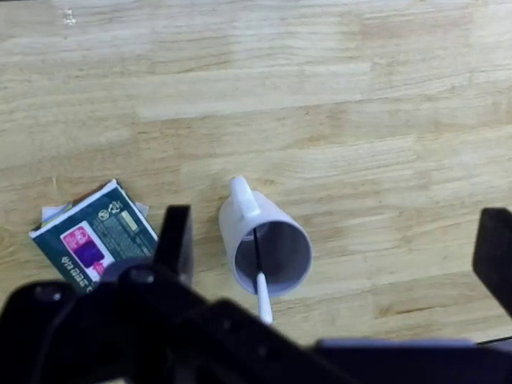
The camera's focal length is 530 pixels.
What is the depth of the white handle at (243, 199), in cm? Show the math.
Physical size ≈ 4.2 cm
Endpoints: (234, 178), (250, 215)
Size in the image = √((250 − 234)² + (215 − 178)²) = 40 px
Distance = focal length × physical size ÷ size in the image = 530 × 4.2 ÷ 40 = 55.6 cm
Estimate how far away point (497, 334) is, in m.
0.78
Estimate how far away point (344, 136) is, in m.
0.65
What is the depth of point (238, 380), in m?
0.08
